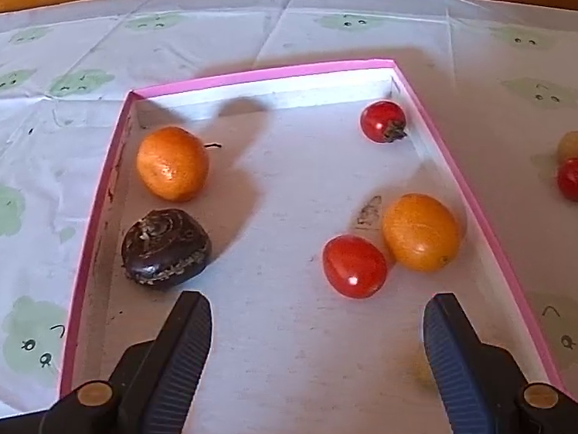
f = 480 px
width of the red tomato at x=355, y=266 in scene (centimeters)	2.8
the orange at x=171, y=162 camera range (centimeters)	24.4
estimated depth of the red tomato at x=355, y=266 (centimeters)	20.4
the dark wrinkled fruit at x=166, y=249 depth value (centimeters)	20.9
